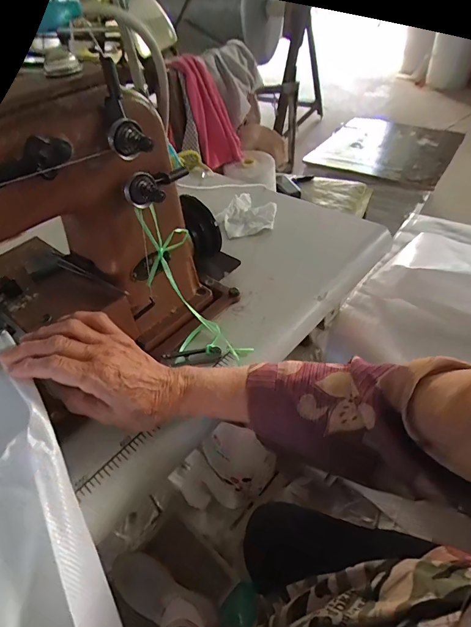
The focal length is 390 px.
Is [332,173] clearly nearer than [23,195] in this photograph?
No

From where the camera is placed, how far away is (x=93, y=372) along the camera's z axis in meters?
0.33

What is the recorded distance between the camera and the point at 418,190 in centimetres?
154.4

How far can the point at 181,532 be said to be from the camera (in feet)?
2.98

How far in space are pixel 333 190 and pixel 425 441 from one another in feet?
3.75

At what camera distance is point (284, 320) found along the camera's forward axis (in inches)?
19.99

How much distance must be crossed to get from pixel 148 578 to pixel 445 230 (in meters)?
1.03

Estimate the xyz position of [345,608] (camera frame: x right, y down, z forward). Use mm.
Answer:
(115, 309, 407)

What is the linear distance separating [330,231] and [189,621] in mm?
747

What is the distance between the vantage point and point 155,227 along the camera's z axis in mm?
406

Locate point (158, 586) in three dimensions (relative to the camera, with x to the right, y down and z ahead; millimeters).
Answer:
(-163, 581, 829)

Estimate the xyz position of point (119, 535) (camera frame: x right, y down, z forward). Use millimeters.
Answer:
(-256, 490, 859)

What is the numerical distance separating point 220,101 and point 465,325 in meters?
0.92

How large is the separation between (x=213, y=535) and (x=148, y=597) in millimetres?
185

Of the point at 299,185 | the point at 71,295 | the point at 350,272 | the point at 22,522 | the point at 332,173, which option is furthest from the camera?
the point at 332,173

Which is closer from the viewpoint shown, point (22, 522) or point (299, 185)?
point (22, 522)

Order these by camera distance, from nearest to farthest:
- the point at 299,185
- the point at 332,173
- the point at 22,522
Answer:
the point at 22,522 → the point at 299,185 → the point at 332,173

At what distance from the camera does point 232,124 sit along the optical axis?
3.755 feet

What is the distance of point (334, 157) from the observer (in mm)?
1734

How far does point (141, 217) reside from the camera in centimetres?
39.0

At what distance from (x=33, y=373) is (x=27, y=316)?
0.09 meters

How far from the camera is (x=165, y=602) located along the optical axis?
2.426 feet

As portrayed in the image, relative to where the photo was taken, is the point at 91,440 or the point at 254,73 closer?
the point at 91,440
